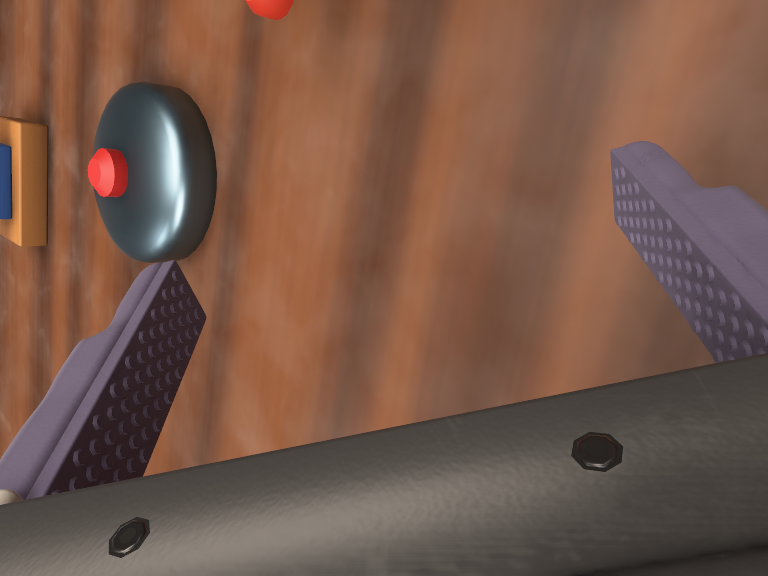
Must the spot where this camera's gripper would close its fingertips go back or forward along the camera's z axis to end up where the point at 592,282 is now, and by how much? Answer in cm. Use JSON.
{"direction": "forward", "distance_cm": 5.7}

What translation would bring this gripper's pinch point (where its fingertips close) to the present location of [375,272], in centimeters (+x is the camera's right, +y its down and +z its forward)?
(-0.6, 0.5, 12.1)

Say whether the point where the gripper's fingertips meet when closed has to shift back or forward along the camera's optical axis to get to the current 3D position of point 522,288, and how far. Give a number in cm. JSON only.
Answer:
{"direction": "forward", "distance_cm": 7.5}

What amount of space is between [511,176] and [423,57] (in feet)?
0.213

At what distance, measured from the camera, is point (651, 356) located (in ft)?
0.655

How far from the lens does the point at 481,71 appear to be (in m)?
0.228

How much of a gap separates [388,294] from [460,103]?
0.088m

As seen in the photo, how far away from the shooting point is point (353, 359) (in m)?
0.288

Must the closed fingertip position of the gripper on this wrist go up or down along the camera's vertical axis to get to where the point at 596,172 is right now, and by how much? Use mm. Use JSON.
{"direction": "up", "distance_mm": 28}

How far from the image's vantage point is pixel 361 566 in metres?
0.054

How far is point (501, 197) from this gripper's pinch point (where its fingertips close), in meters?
0.091

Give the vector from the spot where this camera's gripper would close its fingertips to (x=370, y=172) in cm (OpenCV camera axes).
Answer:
(-0.8, -4.0, 11.7)

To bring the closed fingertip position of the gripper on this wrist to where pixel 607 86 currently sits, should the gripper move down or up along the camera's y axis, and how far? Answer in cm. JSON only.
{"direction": "up", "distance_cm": 5.6}

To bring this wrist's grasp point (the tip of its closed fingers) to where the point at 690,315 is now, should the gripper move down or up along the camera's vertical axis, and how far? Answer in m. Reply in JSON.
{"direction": "down", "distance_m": 0.018}

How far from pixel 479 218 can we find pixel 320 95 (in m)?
0.106

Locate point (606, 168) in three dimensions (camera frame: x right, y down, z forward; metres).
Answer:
(0.076, -0.041, 0.202)

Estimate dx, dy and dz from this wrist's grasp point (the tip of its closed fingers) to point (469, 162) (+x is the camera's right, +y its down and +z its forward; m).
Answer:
(0.032, -0.038, 0.084)

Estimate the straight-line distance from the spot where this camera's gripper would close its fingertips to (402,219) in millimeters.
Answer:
110

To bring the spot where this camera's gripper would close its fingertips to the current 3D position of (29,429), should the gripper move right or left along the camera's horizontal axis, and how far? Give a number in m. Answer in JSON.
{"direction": "left", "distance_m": 0.067}

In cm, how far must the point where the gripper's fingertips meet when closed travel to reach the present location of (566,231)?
8.9
